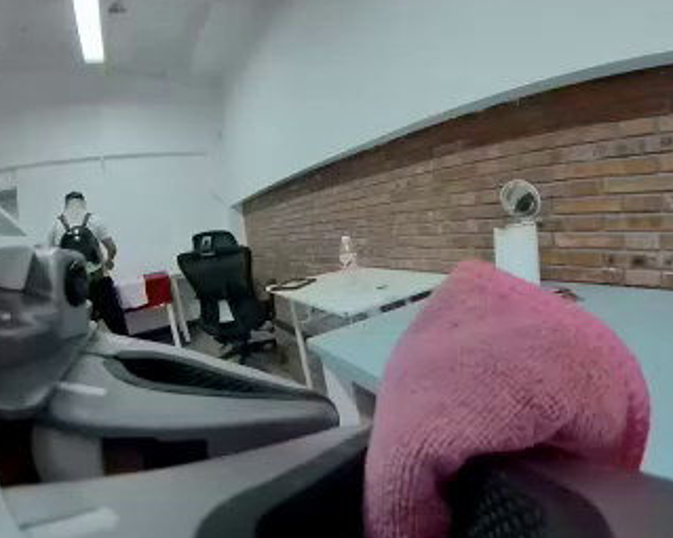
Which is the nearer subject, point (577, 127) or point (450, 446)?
point (450, 446)

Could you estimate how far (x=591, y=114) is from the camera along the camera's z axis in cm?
72.3

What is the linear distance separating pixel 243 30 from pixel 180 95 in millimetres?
1401

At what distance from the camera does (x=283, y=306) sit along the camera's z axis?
3.06 m

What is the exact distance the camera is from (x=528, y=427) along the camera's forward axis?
0.194 feet

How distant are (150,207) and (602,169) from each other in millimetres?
4513

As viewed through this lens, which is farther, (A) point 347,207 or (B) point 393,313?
(A) point 347,207

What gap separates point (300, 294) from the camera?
4.609 feet

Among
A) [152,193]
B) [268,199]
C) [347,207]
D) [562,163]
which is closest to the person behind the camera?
[562,163]

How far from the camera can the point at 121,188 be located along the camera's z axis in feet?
12.32

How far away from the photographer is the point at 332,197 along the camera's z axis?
2166mm

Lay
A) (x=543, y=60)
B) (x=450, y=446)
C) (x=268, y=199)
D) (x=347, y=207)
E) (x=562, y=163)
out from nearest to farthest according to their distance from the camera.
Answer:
1. (x=450, y=446)
2. (x=543, y=60)
3. (x=562, y=163)
4. (x=347, y=207)
5. (x=268, y=199)

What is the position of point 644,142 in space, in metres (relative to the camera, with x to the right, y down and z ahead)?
(0.853, -0.377, 0.601)

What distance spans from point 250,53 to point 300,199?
1.82 m

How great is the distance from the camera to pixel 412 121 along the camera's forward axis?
1243 millimetres

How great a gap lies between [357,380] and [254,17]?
12.219 ft

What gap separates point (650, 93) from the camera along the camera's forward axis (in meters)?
0.55

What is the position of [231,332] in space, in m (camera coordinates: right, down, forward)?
(-0.758, 0.444, 2.276)

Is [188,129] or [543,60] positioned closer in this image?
[543,60]

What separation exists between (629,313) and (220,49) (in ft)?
14.94

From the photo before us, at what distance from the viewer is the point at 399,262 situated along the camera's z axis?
1647 mm

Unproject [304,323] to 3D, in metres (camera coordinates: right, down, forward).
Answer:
(-0.180, 0.305, 1.792)

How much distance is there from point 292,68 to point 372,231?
4.678 ft
